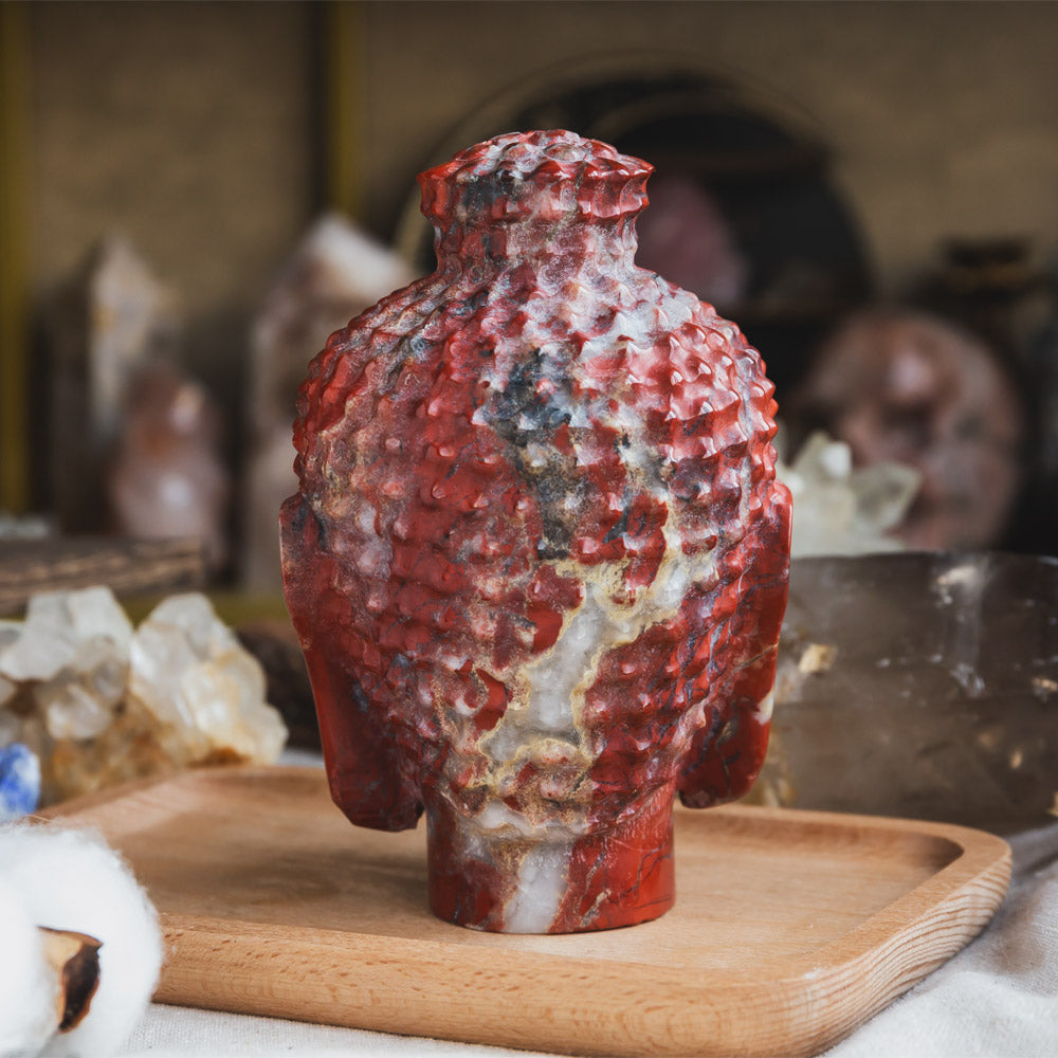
**How long is the blurred crystal tower at [287, 357], measured along its longest visible side?**
15.0cm.

**I want to know how far the blurred crystal tower at [287, 357] is from the camera.**
87.8cm.

